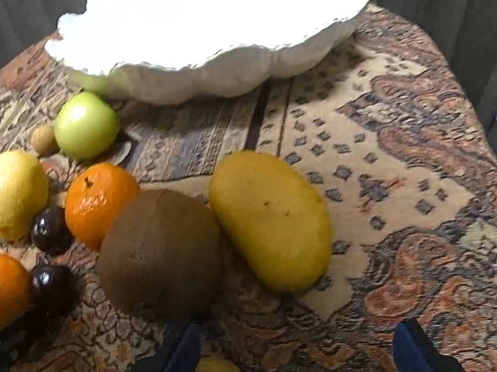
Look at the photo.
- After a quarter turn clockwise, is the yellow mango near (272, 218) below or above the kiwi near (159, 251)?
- below
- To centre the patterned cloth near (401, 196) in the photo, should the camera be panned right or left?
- right
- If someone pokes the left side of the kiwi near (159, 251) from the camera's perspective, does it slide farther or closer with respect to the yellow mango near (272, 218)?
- closer
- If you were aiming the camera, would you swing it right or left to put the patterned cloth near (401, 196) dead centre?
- right
